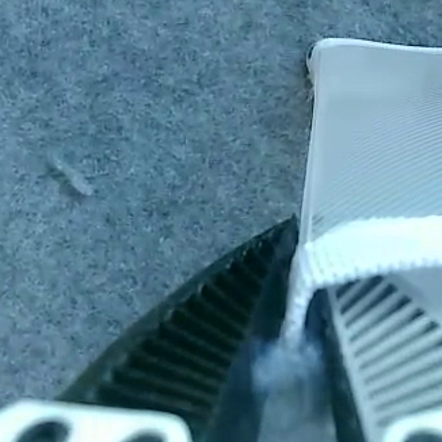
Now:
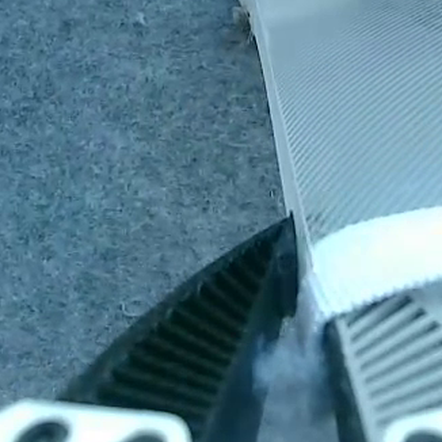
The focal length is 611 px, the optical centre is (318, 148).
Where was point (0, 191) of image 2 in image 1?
[138, 160]
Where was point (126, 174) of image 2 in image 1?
[261, 180]
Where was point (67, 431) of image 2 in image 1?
on the gripper
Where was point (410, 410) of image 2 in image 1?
on the gripper
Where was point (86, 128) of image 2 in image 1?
[237, 126]
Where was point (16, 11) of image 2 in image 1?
[206, 1]
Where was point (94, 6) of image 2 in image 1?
[279, 18]
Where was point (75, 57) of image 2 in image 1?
[247, 59]
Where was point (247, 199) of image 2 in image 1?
hidden
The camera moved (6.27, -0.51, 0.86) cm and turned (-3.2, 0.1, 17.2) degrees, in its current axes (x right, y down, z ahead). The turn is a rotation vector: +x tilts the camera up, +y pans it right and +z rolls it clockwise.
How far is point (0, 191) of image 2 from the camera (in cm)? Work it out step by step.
Same point in image 1: (138, 160)
Lens distortion: small
Corrected for the turn = (138, 160) rotated by (3.2, -0.1, -17.2) degrees = (144, 179)
Disparity in x = 144 - 0 = 144 px
Pixels from centre = 144 - 318 = -174 px
Depth = (focal length · move right - pixels from centre · move ahead) / disparity = (611 · 6.27 - (-174) · 0.86) / 144 = (3830.97 - (-149.64)) / 144 = 3980.61 / 144 = 27.6 cm
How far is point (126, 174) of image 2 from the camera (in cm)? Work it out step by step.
Same point in image 1: (261, 180)
Lens distortion: small
Corrected for the turn = (261, 180) rotated by (3.2, -0.1, -17.2) degrees = (267, 162)
Disparity in x = 267 - 126 = 141 px
Pixels from centre = 267 - 318 = -51 px
Depth = (focal length · move right - pixels from centre · move ahead) / disparity = (611 · 6.27 - (-51) · 0.86) / 141 = (3830.97 - (-43.86)) / 141 = 3874.83 / 141 = 27.5 cm
